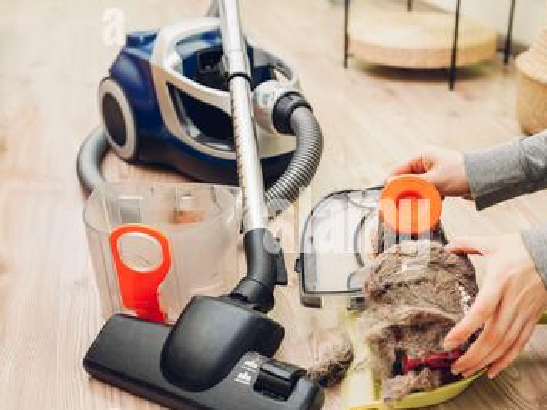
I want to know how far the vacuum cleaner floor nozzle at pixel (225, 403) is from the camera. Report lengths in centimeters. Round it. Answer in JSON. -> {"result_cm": 121}
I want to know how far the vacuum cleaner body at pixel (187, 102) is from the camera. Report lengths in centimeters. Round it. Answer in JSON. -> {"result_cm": 167}
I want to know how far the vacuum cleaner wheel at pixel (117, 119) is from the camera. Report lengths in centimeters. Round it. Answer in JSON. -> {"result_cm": 175}
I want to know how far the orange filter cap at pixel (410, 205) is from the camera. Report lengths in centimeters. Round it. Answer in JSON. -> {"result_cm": 129}
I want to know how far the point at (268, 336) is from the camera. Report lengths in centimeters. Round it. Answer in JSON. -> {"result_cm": 126}
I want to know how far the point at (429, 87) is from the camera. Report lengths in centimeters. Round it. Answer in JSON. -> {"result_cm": 224}
